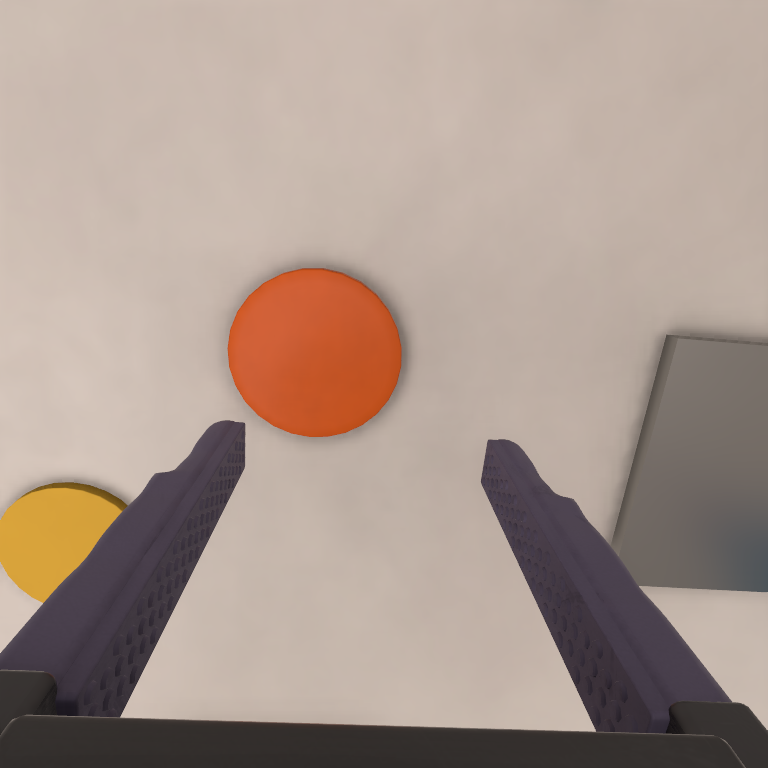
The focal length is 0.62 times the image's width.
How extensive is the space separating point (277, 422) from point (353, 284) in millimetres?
65

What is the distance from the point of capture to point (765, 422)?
0.694 feet

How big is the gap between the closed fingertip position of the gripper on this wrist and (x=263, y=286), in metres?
0.076

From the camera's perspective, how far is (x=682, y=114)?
0.181 metres

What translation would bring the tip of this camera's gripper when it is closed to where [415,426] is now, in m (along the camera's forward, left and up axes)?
(0.048, -0.020, 0.005)

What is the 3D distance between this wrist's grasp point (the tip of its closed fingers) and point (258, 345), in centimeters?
6.4

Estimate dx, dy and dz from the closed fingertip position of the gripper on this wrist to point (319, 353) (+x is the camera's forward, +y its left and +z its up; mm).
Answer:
(28, 20, 36)

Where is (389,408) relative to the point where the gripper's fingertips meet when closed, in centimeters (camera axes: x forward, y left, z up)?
(4.5, -0.8, 1.3)

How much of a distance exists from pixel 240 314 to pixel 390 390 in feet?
0.218

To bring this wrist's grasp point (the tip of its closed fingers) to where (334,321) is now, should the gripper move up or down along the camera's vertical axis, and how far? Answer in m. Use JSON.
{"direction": "up", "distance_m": 0.048}

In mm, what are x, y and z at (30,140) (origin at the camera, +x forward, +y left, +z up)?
(175, 127, 87)

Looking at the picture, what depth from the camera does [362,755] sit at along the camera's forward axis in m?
0.052

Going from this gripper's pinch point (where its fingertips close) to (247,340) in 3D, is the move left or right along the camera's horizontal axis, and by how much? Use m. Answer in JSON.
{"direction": "left", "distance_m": 0.048}

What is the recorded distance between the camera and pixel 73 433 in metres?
0.209

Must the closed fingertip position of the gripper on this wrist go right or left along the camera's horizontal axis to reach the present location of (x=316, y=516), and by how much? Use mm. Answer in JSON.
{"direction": "left", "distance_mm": 25}

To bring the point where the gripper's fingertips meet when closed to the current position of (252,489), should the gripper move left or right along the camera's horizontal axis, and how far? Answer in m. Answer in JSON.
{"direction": "left", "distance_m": 0.053}

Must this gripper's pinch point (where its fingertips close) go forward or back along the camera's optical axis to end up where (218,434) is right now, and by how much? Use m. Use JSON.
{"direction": "back", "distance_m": 0.018}

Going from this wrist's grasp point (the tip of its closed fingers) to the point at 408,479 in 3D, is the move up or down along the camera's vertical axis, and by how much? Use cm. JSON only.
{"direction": "down", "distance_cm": 2.0}

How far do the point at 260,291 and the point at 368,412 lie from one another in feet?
0.212

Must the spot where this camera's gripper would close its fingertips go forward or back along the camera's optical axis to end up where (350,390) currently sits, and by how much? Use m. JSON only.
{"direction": "forward", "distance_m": 0.033}
